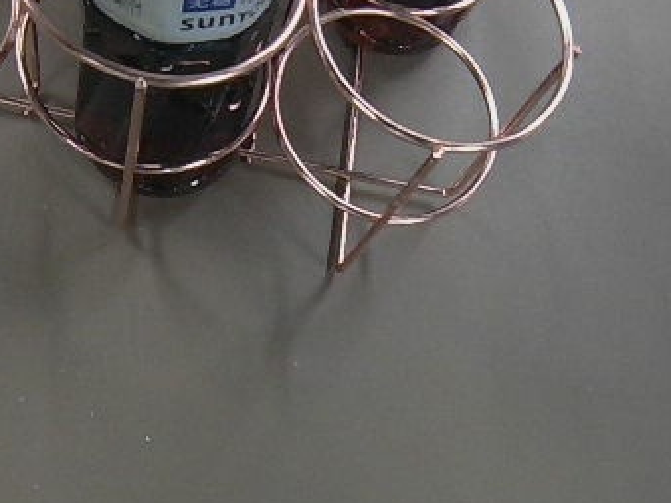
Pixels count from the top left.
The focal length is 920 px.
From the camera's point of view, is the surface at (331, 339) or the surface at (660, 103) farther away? It's the surface at (660, 103).
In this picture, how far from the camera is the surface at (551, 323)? Estimated at 39.8 cm.
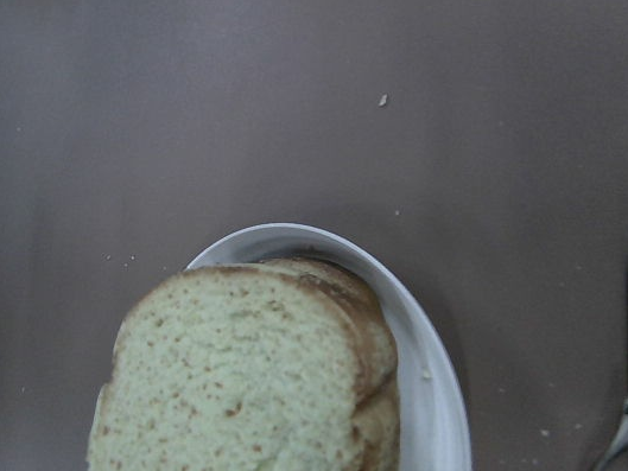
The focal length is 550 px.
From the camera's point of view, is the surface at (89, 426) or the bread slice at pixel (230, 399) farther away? It's the surface at (89, 426).
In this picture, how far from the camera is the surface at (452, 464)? Estimated at 23.0 cm.
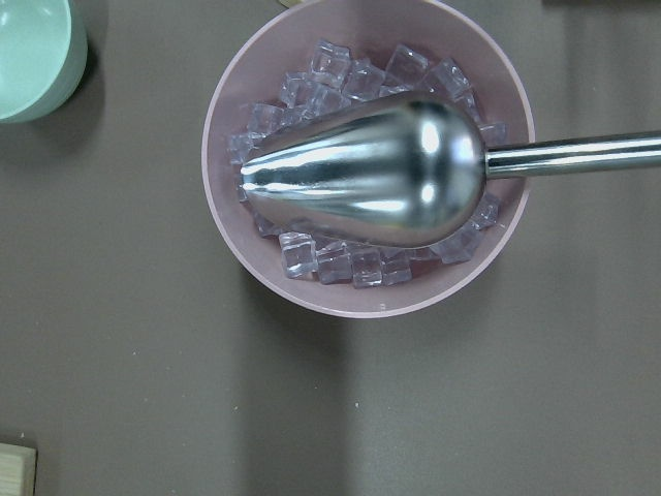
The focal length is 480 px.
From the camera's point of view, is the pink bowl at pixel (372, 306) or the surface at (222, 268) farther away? It's the surface at (222, 268).
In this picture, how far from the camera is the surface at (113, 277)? Estimated at 40.4 cm.
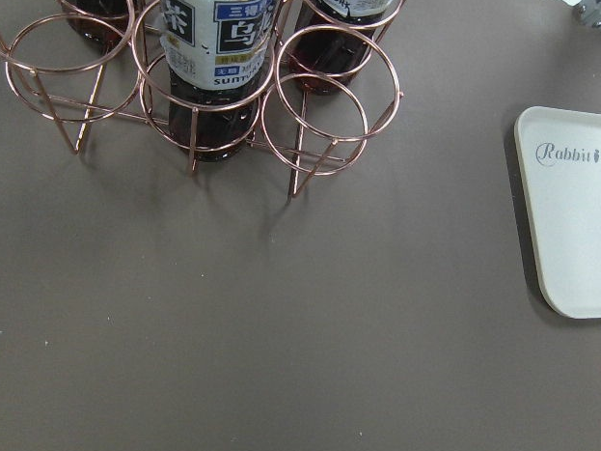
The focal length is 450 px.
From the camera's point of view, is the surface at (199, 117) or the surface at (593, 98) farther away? It's the surface at (593, 98).
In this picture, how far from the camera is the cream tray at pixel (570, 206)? Estimated at 46.7 cm.
